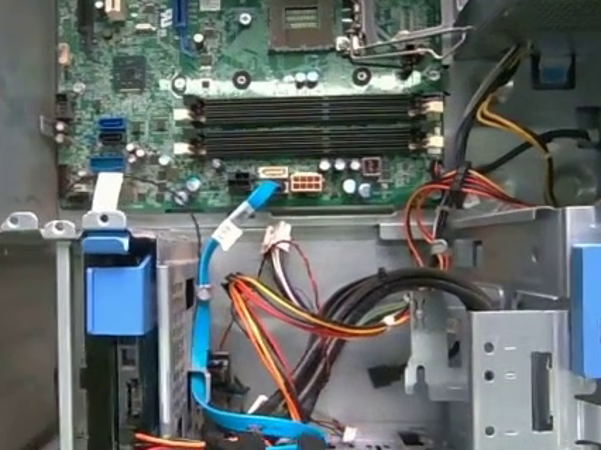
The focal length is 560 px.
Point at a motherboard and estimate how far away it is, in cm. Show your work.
Pixel: (250, 40)
Opposite edges: (58, 55), (447, 55)
Span in the image = 447 - 58 = 389 px
Actual span ~ 24.5 cm
Distance = focal length * actual span / span in the image = 560 * 24.5 / 389 = 35.3 cm
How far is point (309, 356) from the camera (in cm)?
30.3
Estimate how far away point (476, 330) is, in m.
0.201
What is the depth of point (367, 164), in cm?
34.3
